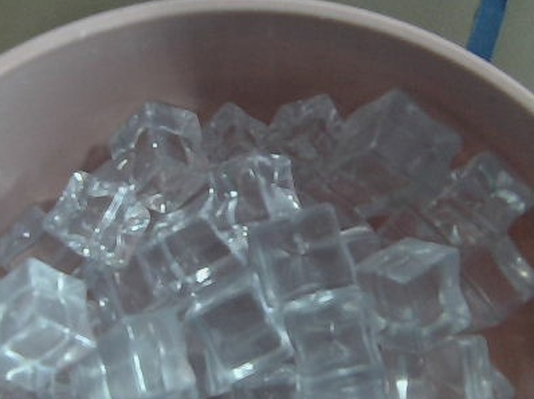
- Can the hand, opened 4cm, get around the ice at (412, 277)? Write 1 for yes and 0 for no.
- 1
